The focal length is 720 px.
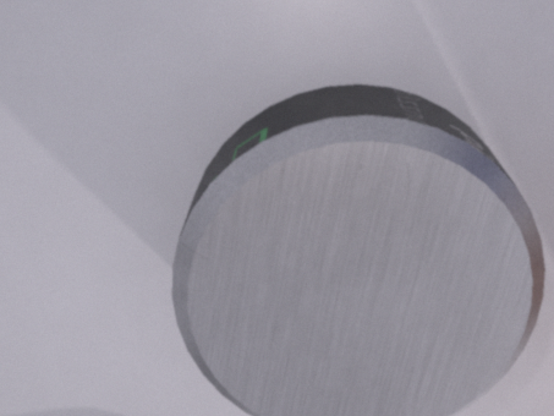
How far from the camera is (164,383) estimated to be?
21.3 cm

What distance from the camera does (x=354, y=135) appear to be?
5.73 inches

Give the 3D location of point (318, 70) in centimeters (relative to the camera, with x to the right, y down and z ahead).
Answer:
(1.0, -3.3, 17.5)

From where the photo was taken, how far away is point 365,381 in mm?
168

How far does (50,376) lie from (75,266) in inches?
1.49

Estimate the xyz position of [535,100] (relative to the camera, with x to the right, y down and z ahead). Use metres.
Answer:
(0.064, -0.027, 0.176)

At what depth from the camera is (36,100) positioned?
0.592 ft

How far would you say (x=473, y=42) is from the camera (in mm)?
171

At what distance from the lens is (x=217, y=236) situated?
0.15m

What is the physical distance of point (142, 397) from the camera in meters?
0.21

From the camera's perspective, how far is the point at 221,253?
0.512 ft

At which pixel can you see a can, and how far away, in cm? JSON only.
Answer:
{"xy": [356, 266], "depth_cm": 15.6}
